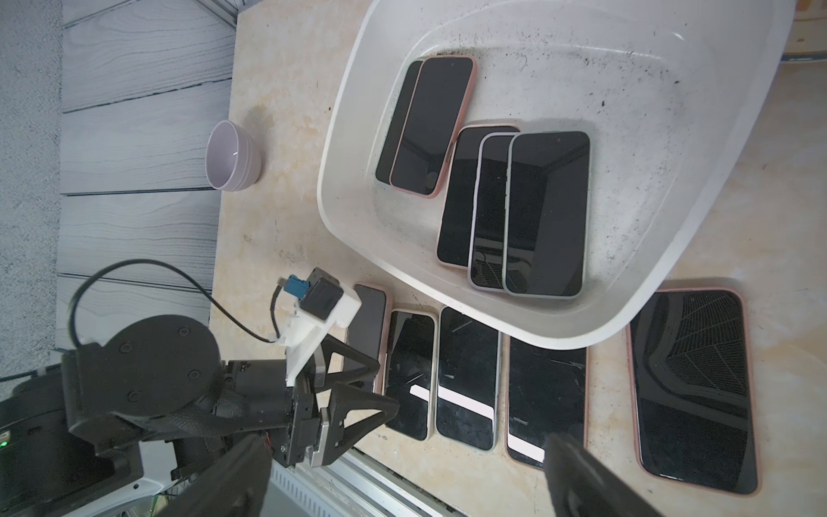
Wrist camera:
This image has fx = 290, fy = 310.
Left of the end effector or right of it, where's the storage box near x=558, y=334?
a: left
b: right
Answer: b
What is the forward (approach-axis) distance from the jaw tips to the storage box near x=558, y=334?
a: 0.127 metres
b: 0.088 metres
Answer: a
